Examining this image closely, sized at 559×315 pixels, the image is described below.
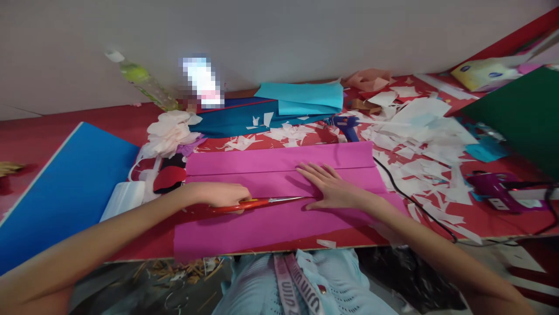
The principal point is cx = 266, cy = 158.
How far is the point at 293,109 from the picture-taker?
0.438m

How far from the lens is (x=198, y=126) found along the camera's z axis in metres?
0.450

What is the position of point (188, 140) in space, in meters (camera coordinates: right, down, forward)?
(-0.239, -0.075, 0.422)

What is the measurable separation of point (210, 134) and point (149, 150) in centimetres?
17.1

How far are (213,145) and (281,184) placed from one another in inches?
10.17

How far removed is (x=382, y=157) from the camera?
359mm

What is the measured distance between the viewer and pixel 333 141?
39.6 centimetres

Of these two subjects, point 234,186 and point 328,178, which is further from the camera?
point 328,178

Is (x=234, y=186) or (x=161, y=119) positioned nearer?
(x=234, y=186)

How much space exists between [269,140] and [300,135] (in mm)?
95

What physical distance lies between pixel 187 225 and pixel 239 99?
0.500 metres

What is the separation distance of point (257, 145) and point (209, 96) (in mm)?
277

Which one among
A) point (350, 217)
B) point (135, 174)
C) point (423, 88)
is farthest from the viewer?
point (423, 88)

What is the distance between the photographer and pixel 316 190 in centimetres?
32.4

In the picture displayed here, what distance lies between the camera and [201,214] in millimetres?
328

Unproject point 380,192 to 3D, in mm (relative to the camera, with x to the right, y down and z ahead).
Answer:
(265, 102, 320)

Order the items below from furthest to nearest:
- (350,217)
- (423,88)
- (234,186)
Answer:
(423,88) → (350,217) → (234,186)

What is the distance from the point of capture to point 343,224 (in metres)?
0.291

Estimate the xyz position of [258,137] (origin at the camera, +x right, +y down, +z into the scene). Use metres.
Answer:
(-0.025, -0.087, 0.420)

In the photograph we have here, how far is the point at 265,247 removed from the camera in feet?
0.933

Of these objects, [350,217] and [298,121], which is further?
[298,121]

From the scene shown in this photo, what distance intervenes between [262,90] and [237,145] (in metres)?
0.272

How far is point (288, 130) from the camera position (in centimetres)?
41.1
